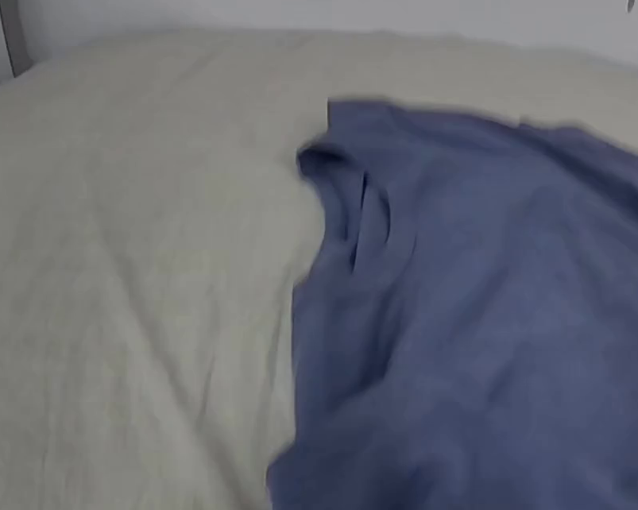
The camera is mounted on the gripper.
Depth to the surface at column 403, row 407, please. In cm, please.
Estimated at 20.4cm.
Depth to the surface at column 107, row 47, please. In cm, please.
Estimated at 94.7cm.
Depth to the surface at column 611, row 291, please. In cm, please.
Estimated at 26.6cm.
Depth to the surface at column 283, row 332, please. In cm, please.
Estimated at 25.1cm.
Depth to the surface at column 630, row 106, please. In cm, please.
Estimated at 60.9cm.
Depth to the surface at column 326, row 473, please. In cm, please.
Estimated at 18.1cm.
